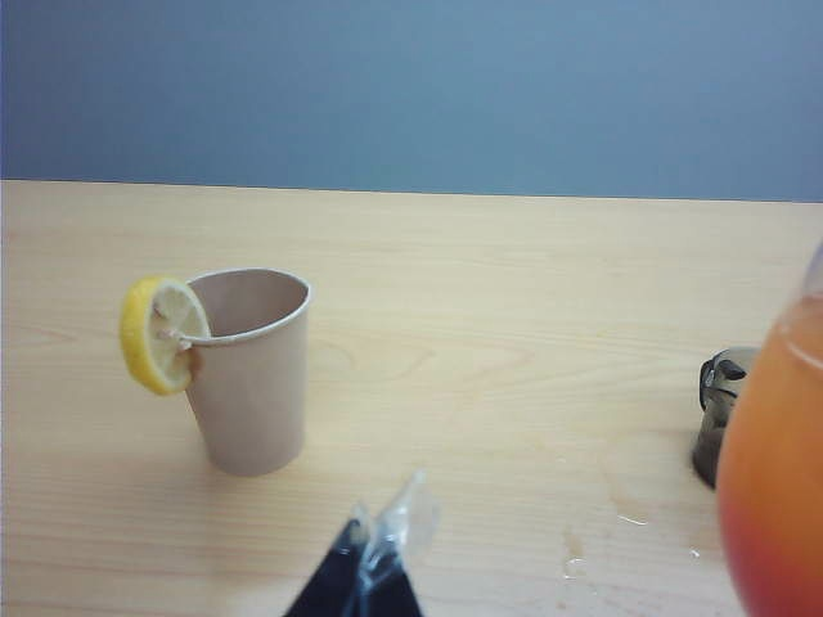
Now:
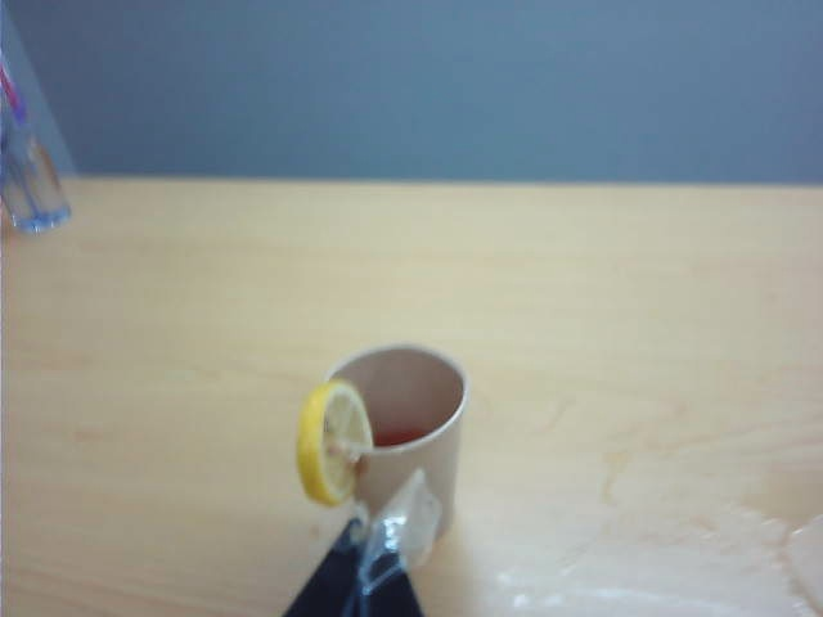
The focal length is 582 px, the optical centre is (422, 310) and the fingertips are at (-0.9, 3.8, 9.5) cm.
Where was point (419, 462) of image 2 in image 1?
[255, 357]
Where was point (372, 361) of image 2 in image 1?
[225, 282]
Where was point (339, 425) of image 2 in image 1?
[173, 316]
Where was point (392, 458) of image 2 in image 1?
[224, 348]
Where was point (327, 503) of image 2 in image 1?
[154, 388]
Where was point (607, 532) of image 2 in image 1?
[447, 451]
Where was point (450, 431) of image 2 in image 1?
[289, 329]
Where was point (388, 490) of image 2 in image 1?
[226, 394]
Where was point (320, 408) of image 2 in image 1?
[150, 290]
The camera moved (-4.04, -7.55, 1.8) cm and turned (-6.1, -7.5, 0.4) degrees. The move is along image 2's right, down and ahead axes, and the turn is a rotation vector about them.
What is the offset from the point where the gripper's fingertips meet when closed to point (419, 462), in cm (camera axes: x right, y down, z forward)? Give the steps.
Same point in image 1: (255, 357)
Lens distortion: small
With the camera's turn undone = (255, 357) rotated by (6.1, 7.5, -0.4) degrees = (335, 295)
Disparity in y = 295 - 462 = -167 px
Pixels from centre = 295 - 310 = -15 px
Depth = (focal length · move down - pixels from centre · move ahead) / disparity = (582 · (-7.55) - (-15) · 1.8) / (-167) = (-4394.1 - (-27)) / (-167) = -4367.1 / (-167) = 26.2 cm
Right of the camera = (x - centre x) · depth / focal length = (419 - 422) · 26.2 / 582 = -0.1 cm
Down from the camera = (y - centre y) · depth / focal length = (462 - 310) · 26.2 / 582 = 6.8 cm
Offset = (right, down, depth) - fingertips = (-0.1, 6.8, 26.2) - (-0.9, 3.8, 9.5) = (0.8, 3.0, 16.7) cm
Is that point where the fingertips would close? no
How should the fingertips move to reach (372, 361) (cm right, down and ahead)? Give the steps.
Same point in image 1: (225, 282)
Lens distortion: small
With the camera's turn undone = (225, 282) rotated by (6.1, 7.5, -0.4) degrees = (305, 222)
Disparity in y = 222 - 361 = -139 px
Pixels from centre = 222 - 310 = -88 px
Depth = (focal length · move down - pixels from centre · move ahead) / disparity = (582 · (-7.55) - (-88) · 1.8) / (-139) = (-4394.1 - (-158.4)) / (-139) = -4235.7 / (-139) = 30.5 cm
Right of the camera = (x - centre x) · depth / focal length = (372 - 422) · 30.5 / 582 = -2.6 cm
Down from the camera = (y - centre y) · depth / focal length = (361 - 310) · 30.5 / 582 = 2.7 cm
Offset = (right, down, depth) - fingertips = (-2.6, 2.7, 30.5) - (-0.9, 3.8, 9.5) = (-1.7, -1.1, 21.0) cm
Is that point where the fingertips would close? no
